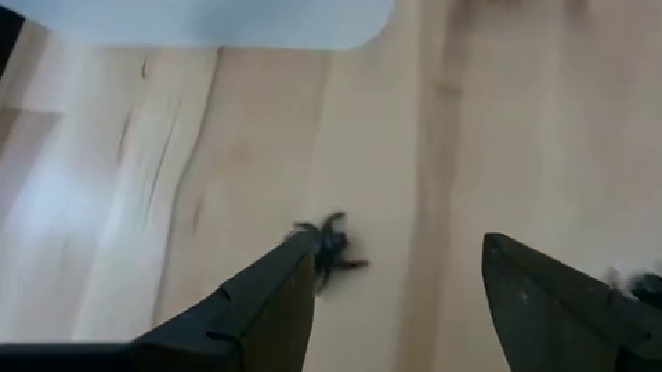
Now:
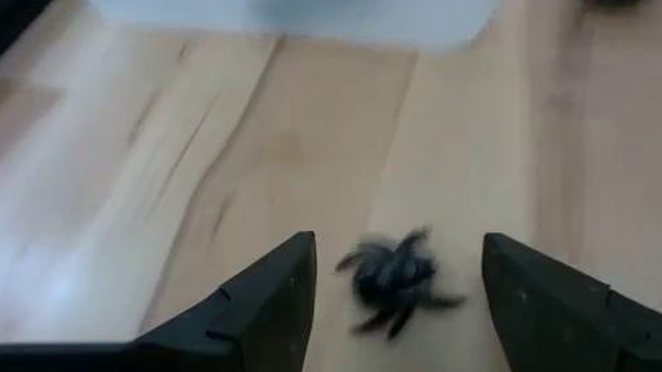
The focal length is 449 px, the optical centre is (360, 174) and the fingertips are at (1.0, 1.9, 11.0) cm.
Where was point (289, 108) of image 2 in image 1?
[235, 116]
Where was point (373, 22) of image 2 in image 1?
[291, 32]
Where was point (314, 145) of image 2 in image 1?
[258, 148]
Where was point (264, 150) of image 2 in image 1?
[222, 155]
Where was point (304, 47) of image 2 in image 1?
[241, 53]
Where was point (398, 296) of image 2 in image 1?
[326, 263]
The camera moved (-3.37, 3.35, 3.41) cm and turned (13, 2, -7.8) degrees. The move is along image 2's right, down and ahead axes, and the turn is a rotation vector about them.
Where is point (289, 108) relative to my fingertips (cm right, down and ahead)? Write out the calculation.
In image 1: (235, 116)
Lens distortion: small
Corrected for the turn = (235, 116) rotated by (-13, -2, 7.8) degrees = (221, 200)
Shift in y = 200 - 108 = 92 px
Pixels from centre = 200 - 174 = 26 px
Depth = (focal length · move down - pixels from centre · move ahead) / shift = (449 · 3.35 - 26 · 3.41) / 92 = (1504.15 - 88.66) / 92 = 1415.49 / 92 = 15.4 cm
Right of the camera = (x - centre x) · depth / focal length = (289 - 360) · 15.4 / 449 = -2.4 cm
Down from the camera = (y - centre y) · depth / focal length = (108 - 174) · 15.4 / 449 = -2.3 cm
From the fingertips = (right, down, depth) - fingertips = (-2.4, -2.3, 15.4) - (1.0, 1.9, 11.0) = (-3.4, -4.2, 4.4) cm
Between the fingers? no
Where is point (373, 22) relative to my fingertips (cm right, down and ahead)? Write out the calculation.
In image 1: (291, 32)
Lens distortion: small
Corrected for the turn = (291, 32) rotated by (-13, -2, 7.8) degrees = (291, 129)
Shift in y = 129 - 22 = 107 px
Pixels from centre = 129 - 174 = -45 px
Depth = (focal length · move down - pixels from centre · move ahead) / shift = (449 · 3.35 - (-45) · 3.41) / 107 = (1504.15 - (-153.45)) / 107 = 1657.6 / 107 = 15.5 cm
Right of the camera = (x - centre x) · depth / focal length = (373 - 360) · 15.5 / 449 = 0.4 cm
Down from the camera = (y - centre y) · depth / focal length = (22 - 174) · 15.5 / 449 = -5.2 cm
From the fingertips = (right, down, depth) - fingertips = (0.4, -5.2, 15.5) - (1.0, 1.9, 11.0) = (-0.6, -7.1, 4.5) cm
Between the fingers? no
